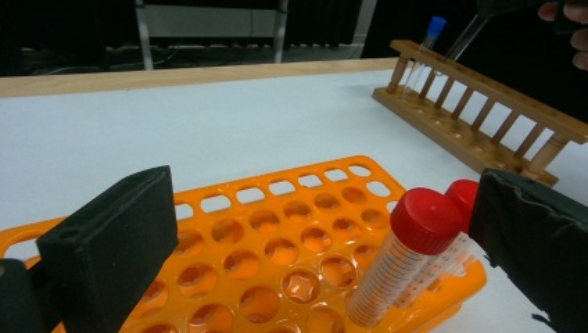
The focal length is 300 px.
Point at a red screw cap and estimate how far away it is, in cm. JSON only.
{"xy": [425, 217], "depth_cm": 9.6}
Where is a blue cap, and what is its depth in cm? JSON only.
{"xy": [437, 21], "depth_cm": 35.2}
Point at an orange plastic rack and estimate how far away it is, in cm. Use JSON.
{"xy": [282, 232], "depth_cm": 17.3}
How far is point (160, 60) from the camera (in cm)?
183.3
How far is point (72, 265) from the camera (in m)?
0.05
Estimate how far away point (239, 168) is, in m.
0.28
